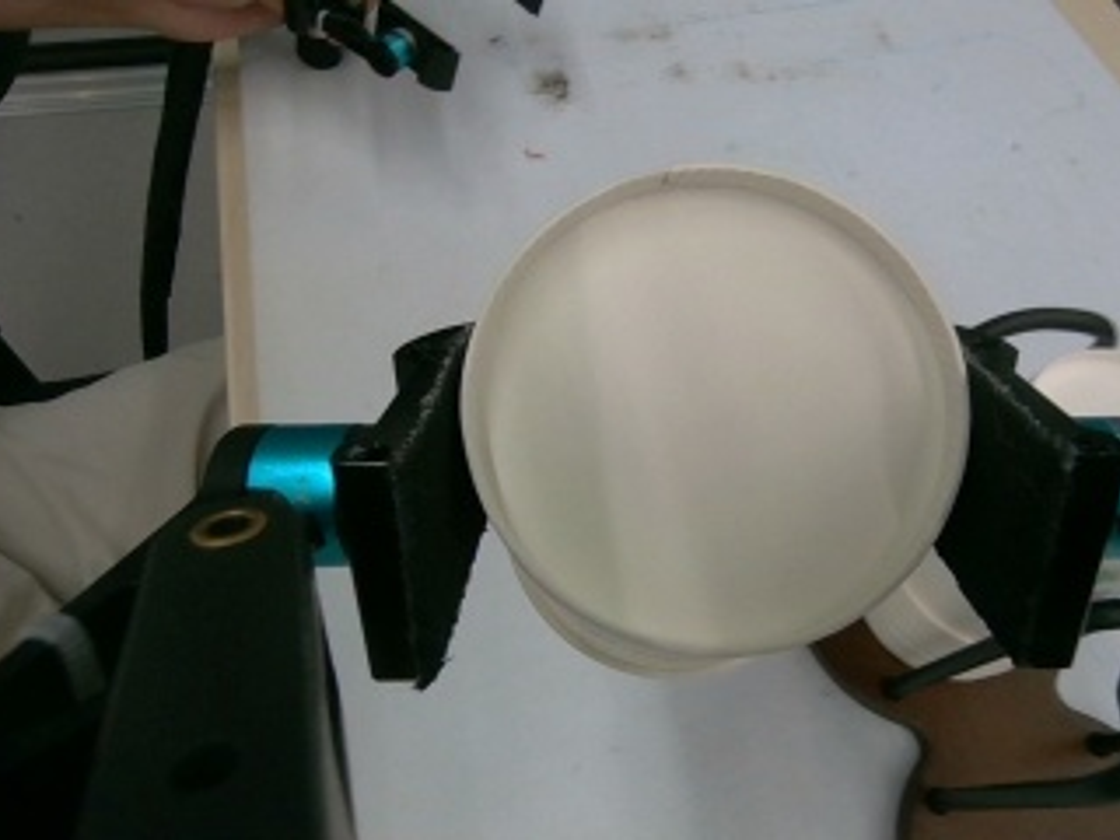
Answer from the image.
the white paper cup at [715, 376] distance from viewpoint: 94 mm
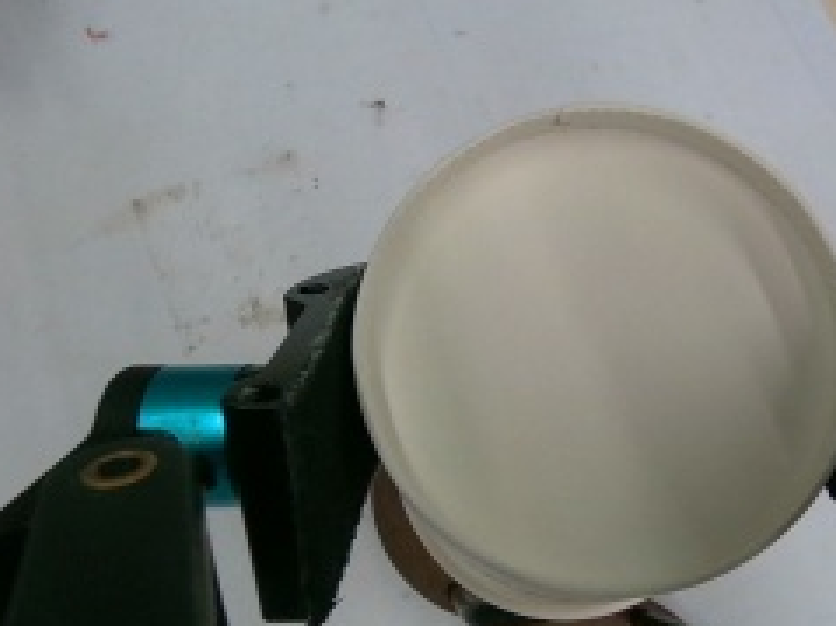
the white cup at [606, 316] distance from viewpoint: 95 mm
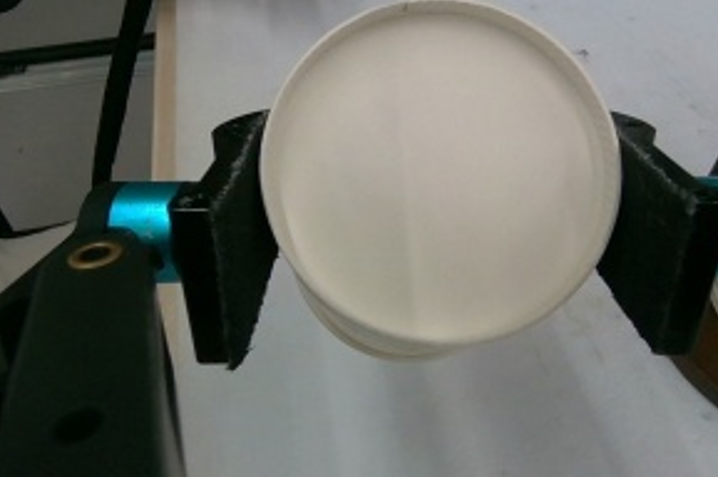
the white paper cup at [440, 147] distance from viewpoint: 94 mm
